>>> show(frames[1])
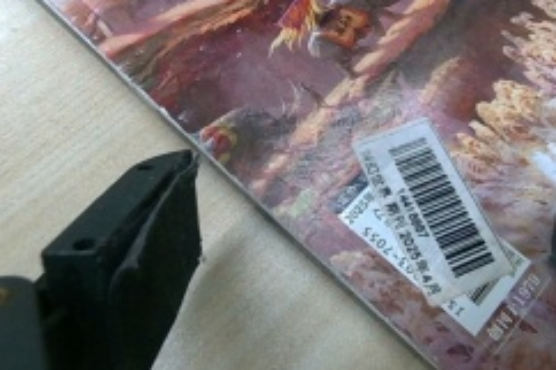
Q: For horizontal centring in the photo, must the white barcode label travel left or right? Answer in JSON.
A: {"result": "left"}
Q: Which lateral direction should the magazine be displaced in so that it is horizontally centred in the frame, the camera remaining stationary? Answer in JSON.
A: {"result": "left"}
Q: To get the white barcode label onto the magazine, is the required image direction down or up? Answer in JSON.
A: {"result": "up"}
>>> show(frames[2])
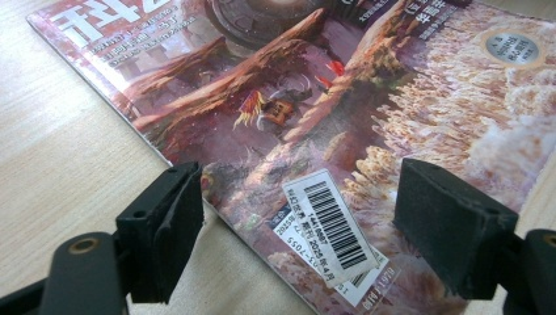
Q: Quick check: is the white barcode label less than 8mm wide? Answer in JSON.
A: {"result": false}
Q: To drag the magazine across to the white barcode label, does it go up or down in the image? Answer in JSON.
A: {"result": "down"}
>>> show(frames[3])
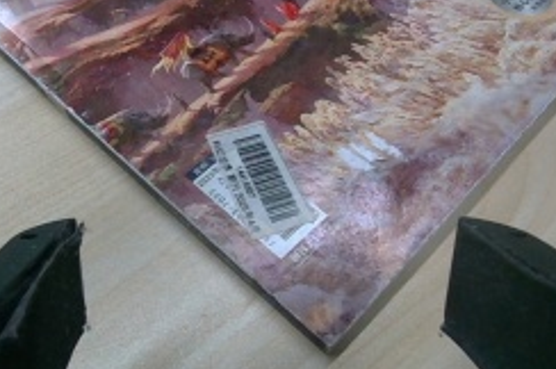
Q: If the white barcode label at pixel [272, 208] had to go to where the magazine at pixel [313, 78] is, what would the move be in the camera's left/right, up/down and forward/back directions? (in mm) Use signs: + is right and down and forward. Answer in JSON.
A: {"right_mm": 16, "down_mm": -45, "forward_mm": 22}
